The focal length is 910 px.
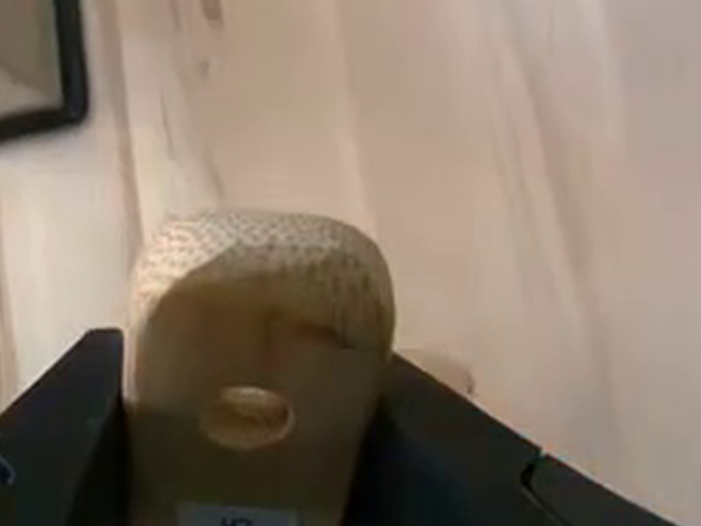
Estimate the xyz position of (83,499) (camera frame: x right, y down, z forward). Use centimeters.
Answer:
(-2.0, 1.8, 6.7)

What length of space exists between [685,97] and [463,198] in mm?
79

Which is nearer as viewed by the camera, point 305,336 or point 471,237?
point 305,336

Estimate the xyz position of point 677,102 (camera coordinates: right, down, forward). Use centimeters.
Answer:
(10.8, -5.5, 33.6)

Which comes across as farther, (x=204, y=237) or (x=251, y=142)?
(x=251, y=142)

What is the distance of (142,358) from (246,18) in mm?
300

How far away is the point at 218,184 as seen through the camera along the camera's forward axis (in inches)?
13.94

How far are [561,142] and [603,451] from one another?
0.11 metres

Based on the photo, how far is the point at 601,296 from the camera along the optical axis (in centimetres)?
33.3

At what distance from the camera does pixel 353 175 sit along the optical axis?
34.8cm

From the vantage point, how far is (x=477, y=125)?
344mm

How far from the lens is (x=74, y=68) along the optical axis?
36.2 centimetres

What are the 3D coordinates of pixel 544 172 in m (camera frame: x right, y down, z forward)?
(0.066, -0.032, 0.339)

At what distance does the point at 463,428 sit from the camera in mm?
84

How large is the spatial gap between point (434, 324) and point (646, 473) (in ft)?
0.27

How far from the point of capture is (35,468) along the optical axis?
6.8 centimetres

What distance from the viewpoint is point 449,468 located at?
0.249 feet

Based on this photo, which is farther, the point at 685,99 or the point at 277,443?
the point at 685,99

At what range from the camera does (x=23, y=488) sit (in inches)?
2.56

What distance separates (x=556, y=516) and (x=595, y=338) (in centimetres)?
27.0

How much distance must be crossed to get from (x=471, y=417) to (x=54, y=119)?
31.5 centimetres
